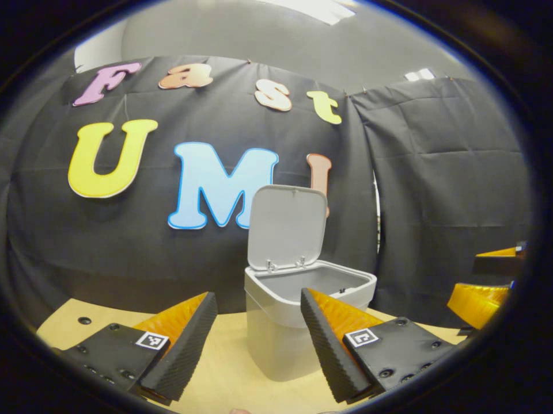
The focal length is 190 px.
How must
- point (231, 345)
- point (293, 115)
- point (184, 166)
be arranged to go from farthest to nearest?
point (293, 115)
point (184, 166)
point (231, 345)

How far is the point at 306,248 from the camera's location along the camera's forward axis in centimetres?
43.1

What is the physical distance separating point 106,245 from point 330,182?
3.305ft

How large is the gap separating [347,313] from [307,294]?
0.040 m

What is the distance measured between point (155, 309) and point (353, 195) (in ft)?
3.627

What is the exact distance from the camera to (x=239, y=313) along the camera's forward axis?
61.2cm

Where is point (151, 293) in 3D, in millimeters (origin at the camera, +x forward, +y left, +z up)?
(471, 429, -350)

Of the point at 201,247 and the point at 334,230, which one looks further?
the point at 334,230

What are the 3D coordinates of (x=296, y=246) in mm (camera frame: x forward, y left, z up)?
(420, -49, -104)

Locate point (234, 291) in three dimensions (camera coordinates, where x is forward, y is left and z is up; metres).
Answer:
(0.627, 0.155, -0.372)

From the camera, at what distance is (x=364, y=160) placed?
104.6 centimetres

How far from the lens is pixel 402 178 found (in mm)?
877

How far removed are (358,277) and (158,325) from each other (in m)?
0.342

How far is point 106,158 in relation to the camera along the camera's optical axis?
0.417 metres

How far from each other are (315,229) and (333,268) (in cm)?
12.0

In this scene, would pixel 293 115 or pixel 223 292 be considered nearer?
pixel 223 292

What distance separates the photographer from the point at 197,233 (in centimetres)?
57.4

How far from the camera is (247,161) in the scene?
67.1 centimetres

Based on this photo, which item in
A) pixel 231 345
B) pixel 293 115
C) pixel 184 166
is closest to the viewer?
pixel 231 345

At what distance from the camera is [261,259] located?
38.2cm

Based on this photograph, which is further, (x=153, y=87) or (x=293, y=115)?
(x=293, y=115)

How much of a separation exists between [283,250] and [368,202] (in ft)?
2.715

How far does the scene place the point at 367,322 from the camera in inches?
3.11
